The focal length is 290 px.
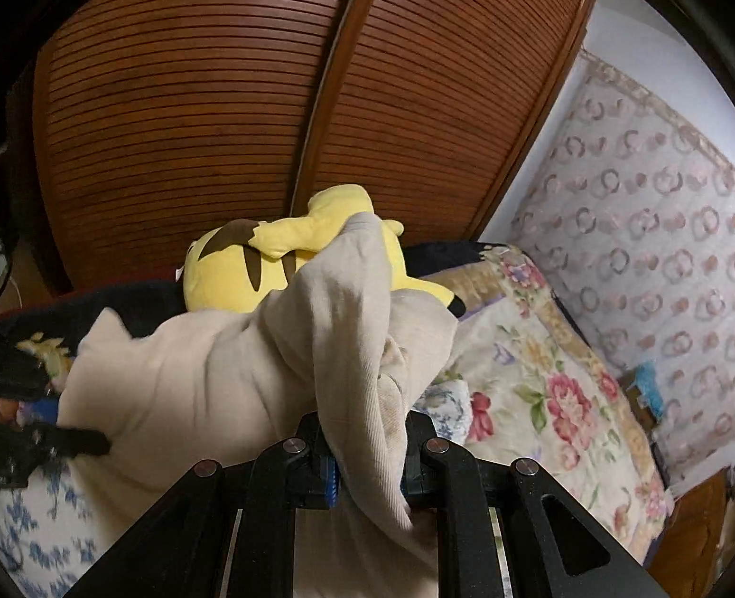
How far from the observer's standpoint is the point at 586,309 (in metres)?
1.379

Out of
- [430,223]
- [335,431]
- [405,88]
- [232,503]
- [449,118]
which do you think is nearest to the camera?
[232,503]

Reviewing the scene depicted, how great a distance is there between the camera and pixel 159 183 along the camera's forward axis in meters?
0.494

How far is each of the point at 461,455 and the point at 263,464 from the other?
5.8 centimetres

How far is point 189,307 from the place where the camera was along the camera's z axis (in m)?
0.367

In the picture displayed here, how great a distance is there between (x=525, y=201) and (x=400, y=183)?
1.324 m

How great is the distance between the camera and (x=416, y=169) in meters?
0.765

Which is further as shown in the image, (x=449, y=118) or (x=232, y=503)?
(x=449, y=118)

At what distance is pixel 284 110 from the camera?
52.3 cm

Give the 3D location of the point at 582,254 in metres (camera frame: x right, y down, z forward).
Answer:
(1.251, -0.278, 1.374)

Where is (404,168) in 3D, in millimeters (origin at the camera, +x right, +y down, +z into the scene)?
(101, -356, 745)

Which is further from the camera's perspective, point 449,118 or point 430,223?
point 430,223

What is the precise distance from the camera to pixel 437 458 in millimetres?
75

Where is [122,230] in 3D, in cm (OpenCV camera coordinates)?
(-57.6, -17.4, 50.4)

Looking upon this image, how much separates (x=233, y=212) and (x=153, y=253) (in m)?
0.240

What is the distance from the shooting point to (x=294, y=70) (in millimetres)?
463

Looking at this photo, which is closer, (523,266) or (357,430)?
(357,430)

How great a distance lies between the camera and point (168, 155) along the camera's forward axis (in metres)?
0.465

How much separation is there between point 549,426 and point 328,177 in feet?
2.716

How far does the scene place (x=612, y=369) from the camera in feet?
4.029

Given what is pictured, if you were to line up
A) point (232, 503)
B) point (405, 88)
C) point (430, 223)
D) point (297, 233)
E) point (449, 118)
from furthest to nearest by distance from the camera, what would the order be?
point (430, 223) → point (449, 118) → point (405, 88) → point (297, 233) → point (232, 503)

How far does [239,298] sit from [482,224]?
981 mm

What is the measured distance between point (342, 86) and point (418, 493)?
2.234 feet
